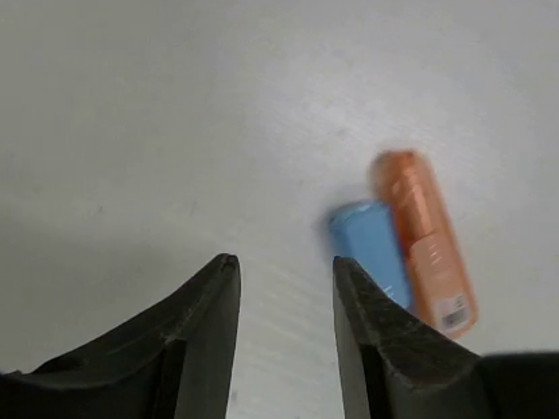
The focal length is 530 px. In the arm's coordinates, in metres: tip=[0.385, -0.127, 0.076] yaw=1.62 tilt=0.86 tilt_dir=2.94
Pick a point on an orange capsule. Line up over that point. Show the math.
Orange capsule: pixel (426, 243)
Going straight down, the gripper lands at: (247, 240)
Error right in the picture ≈ 0.072 m
Error up in the picture ≈ -0.003 m
Picture right, in the arm's axes = (cos(yaw), sin(yaw)) = (cos(1.62), sin(1.62)) = (-0.049, 0.999)
Picture up, in the arm's axes = (-sin(yaw), cos(yaw)) = (-0.999, -0.049)
Move = error right × picture right + error up × picture up = 0.072 × (-0.049, 0.999) + (-0.003) × (-0.999, -0.049) = (-0.001, 0.072) m
New position = tip + move = (0.385, -0.127) + (-0.001, 0.072) = (0.384, -0.055) m
Distance to move = √((-0.001)² + 0.072²) = 0.072 m
Lined up to begin with (within 0.02 m)? 0.072 ≥ 0.02, so no
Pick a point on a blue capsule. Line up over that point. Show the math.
Blue capsule: pixel (365, 245)
Going straight down, the gripper lands at: (247, 240)
Error right in the picture ≈ 0.045 m
Error up in the picture ≈ -0.002 m
Picture right, in the arm's axes = (cos(yaw), sin(yaw)) = (cos(1.62), sin(1.62)) = (-0.049, 0.999)
Picture up, in the arm's axes = (-sin(yaw), cos(yaw)) = (-0.999, -0.049)
Move = error right × picture right + error up × picture up = 0.045 × (-0.049, 0.999) + (-0.002) × (-0.999, -0.049) = (0.000, 0.045) m
New position = tip + move = (0.385, -0.127) + (0.000, 0.045) = (0.385, -0.082) m
Distance to move = √(0.000² + 0.045²) = 0.045 m
Lined up to begin with (within 0.02 m)? 0.045 ≥ 0.02, so no
